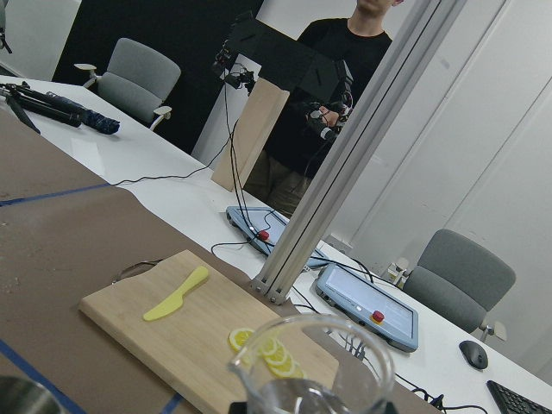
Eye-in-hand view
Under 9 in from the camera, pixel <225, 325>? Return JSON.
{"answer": false}
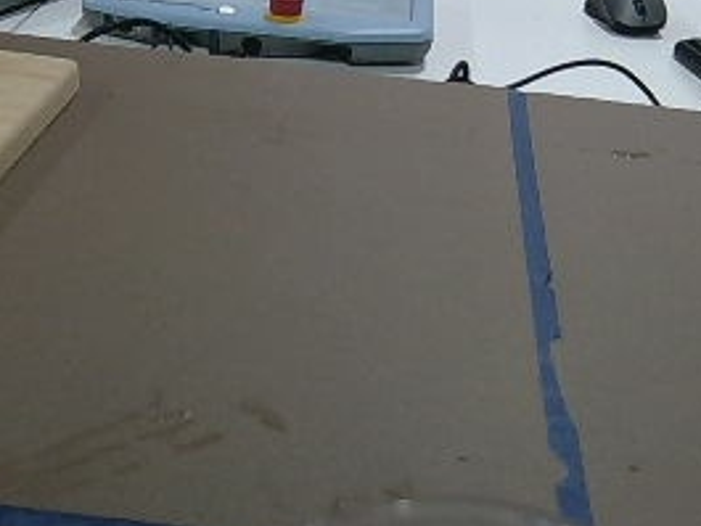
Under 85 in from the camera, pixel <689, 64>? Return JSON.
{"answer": true}
